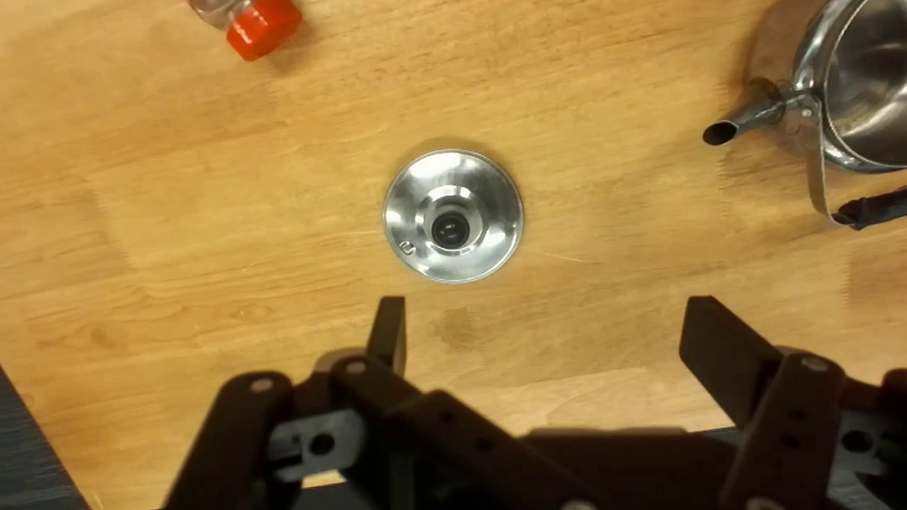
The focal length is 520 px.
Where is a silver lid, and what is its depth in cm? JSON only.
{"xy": [451, 202], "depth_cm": 34.1}
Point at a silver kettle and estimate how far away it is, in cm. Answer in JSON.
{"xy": [826, 69], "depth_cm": 25.2}
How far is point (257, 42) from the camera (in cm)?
29.1
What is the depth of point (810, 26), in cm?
25.8
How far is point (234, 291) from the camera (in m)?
0.395
